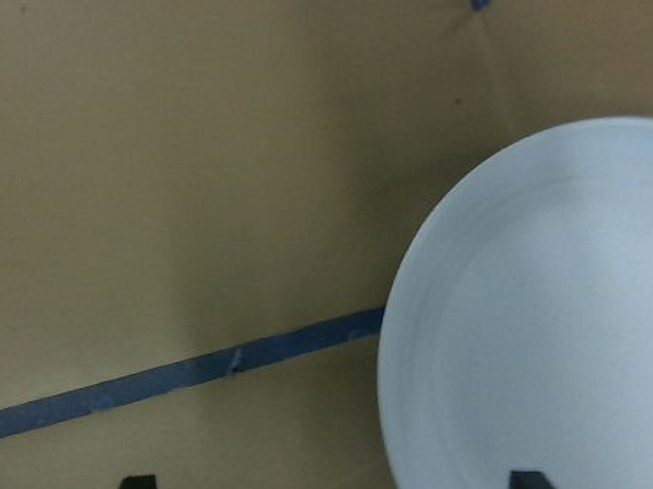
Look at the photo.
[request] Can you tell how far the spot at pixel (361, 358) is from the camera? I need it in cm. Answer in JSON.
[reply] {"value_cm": 26.4}
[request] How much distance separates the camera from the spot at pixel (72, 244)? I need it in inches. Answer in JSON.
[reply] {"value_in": 9.9}
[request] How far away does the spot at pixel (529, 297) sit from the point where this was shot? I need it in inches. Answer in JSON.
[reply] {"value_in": 10.4}
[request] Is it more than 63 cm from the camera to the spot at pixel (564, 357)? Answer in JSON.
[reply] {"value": false}
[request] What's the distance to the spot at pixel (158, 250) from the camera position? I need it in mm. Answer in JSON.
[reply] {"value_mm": 255}
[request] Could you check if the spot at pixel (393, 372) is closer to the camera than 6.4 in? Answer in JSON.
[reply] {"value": false}
